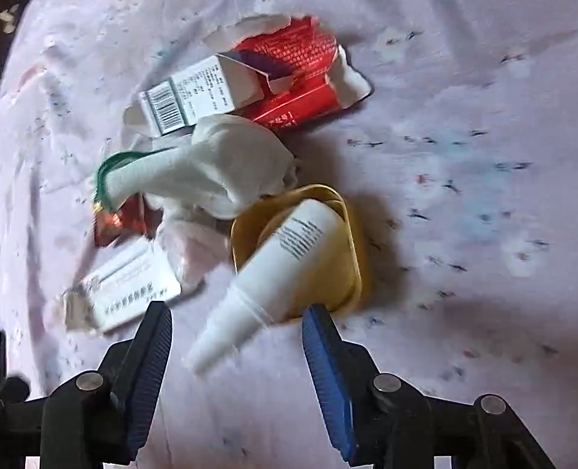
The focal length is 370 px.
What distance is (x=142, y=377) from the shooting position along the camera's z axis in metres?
0.08

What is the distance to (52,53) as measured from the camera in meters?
0.40

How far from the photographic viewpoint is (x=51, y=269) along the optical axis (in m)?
0.31

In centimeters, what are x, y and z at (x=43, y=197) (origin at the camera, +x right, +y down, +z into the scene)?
(-26.8, -3.9, 34.0)

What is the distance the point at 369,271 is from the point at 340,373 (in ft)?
0.36

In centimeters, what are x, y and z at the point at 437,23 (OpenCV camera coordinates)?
(9.2, -12.1, 18.0)

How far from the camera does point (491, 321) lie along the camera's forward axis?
0.16 meters

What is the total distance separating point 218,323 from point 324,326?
2.89 inches

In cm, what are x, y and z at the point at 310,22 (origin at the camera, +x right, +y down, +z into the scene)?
(1.6, -11.9, 18.4)

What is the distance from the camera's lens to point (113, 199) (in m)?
0.15

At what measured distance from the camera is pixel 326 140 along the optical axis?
0.20 metres

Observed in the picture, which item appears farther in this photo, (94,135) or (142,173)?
(94,135)

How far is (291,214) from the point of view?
17.6cm

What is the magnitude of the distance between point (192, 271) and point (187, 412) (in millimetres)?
114

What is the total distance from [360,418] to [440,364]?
0.12 meters

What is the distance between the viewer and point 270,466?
19.1 centimetres

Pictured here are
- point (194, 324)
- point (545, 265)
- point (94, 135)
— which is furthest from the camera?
point (94, 135)

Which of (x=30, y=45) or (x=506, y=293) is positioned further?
(x=30, y=45)

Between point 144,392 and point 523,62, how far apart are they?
0.737 feet

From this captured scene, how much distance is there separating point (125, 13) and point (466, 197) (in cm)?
38.3

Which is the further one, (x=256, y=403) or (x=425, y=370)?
(x=256, y=403)

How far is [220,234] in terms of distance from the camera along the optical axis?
188 mm

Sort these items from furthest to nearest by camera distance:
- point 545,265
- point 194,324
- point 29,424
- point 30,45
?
point 30,45 → point 194,324 → point 545,265 → point 29,424
